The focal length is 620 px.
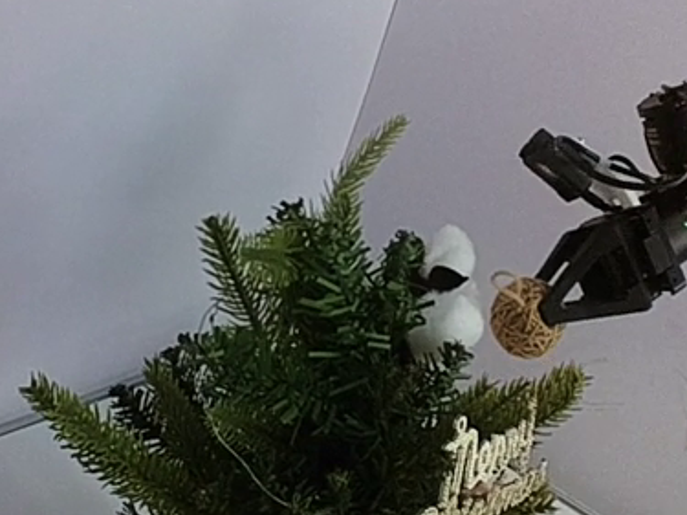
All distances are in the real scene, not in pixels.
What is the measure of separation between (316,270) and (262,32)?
513 mm

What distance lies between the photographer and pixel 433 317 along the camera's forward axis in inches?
10.04

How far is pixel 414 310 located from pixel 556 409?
0.086m

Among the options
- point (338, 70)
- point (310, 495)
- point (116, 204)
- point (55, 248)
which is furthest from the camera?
point (338, 70)

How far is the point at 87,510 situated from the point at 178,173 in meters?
0.364

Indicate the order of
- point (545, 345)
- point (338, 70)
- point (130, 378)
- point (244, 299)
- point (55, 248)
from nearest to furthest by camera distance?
point (244, 299), point (545, 345), point (55, 248), point (130, 378), point (338, 70)

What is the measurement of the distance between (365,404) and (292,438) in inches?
1.37

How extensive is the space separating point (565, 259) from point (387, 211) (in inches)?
19.18

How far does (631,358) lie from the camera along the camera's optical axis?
2.573 feet

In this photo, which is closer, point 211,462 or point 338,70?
point 211,462

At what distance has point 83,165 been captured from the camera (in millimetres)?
537

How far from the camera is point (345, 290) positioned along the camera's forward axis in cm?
23.0

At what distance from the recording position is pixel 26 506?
0.489 m

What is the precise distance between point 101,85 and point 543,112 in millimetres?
557

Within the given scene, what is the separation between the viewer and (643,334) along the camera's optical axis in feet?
2.538

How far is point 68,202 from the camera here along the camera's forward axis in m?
0.540

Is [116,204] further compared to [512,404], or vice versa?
[116,204]

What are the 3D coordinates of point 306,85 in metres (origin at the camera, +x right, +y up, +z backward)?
(-0.044, 0.220, -0.779)

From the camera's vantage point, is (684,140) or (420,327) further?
(684,140)

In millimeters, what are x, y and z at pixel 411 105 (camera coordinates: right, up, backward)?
(100, 217, -880)

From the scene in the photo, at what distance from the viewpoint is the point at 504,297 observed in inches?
16.57

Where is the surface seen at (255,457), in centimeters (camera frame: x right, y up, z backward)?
(-3.1, -7.3, -21.7)

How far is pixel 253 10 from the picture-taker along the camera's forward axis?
631mm
